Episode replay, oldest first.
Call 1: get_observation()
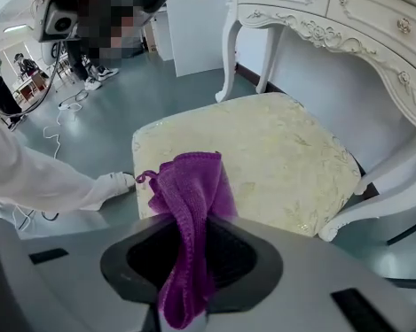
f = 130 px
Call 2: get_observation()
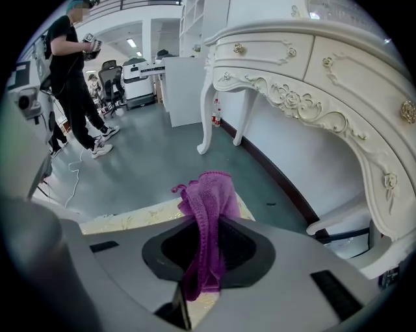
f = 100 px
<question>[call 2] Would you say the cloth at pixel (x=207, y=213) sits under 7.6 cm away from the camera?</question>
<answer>Nope.</answer>
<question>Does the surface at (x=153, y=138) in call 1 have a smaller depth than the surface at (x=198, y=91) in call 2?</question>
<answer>Yep.</answer>
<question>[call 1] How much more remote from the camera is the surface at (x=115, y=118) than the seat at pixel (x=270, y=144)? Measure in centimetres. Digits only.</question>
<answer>64.8</answer>
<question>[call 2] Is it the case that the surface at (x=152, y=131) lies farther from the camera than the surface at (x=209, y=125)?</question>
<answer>Yep.</answer>
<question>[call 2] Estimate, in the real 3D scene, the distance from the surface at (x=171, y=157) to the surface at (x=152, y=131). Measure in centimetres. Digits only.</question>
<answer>55.2</answer>
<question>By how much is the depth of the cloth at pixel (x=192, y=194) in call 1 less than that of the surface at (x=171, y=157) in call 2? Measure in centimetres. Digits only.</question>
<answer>70.4</answer>
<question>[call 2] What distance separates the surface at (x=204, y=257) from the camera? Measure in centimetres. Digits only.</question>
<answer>8.4</answer>
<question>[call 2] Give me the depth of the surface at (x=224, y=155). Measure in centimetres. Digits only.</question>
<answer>85.8</answer>
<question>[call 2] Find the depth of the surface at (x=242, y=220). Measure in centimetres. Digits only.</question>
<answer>8.6</answer>
